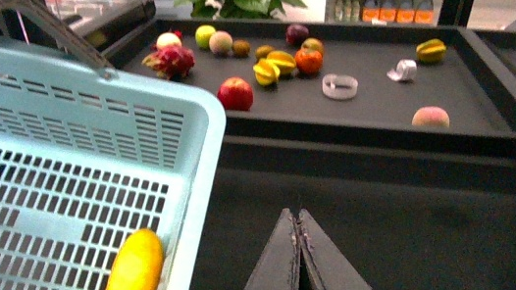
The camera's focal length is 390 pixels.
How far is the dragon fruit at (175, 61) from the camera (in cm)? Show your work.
Physical span ~ 14.1 cm
Edges: (145, 65), (193, 59)
Span in pixels = sqrt((193 - 145)**2 + (65 - 59)**2) = 48 px
Depth = focal length * physical span / span in pixels = 390 * 14.1 / 48 = 114.6 cm
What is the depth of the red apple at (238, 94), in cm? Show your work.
Physical span ~ 9.0 cm
Edges: (217, 94), (252, 94)
Span in pixels = 252 - 217 = 35 px
Depth = focal length * physical span / span in pixels = 390 * 9.0 / 35 = 100.3 cm
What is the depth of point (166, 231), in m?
0.524
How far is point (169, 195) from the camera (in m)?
0.547
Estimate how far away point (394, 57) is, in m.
1.250
